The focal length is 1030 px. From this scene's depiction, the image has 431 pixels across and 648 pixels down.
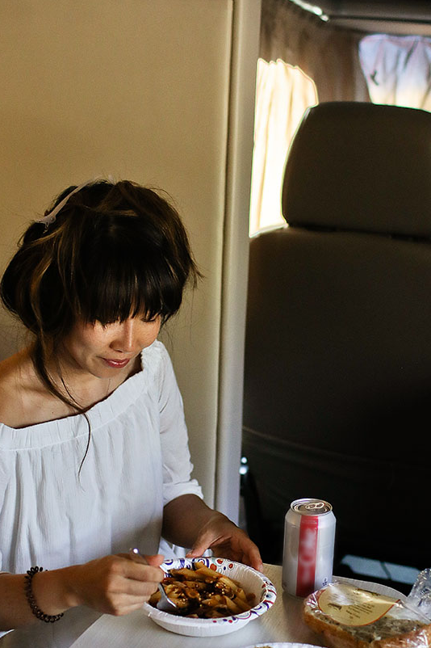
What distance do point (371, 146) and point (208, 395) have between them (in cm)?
92

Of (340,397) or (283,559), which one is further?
(340,397)

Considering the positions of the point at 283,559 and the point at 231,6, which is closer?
the point at 283,559

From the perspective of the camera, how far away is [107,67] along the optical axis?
2210 millimetres

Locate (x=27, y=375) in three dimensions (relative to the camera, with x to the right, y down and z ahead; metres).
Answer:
(-0.32, 0.09, 1.73)

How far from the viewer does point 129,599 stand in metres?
1.37

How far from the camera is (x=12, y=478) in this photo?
5.50 ft

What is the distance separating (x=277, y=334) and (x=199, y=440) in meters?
0.87

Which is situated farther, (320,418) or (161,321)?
(320,418)

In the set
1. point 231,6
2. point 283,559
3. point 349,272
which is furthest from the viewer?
point 349,272

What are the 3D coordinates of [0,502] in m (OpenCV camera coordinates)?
(-0.35, 0.29, 1.65)

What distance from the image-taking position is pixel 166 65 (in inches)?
85.0

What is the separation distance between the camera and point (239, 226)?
2181 mm

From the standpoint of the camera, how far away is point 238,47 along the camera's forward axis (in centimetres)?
211

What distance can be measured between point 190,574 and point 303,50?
10.1 feet

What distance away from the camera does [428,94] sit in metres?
4.64

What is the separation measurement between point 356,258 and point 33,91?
101 centimetres

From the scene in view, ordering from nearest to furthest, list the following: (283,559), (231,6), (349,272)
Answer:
(283,559)
(231,6)
(349,272)

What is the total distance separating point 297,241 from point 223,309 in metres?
0.80

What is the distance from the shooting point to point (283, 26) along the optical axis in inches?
158

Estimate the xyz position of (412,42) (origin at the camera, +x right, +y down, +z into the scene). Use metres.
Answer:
(0.86, -1.22, 4.58)

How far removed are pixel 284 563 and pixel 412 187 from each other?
1.41 meters

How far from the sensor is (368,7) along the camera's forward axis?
4.29m
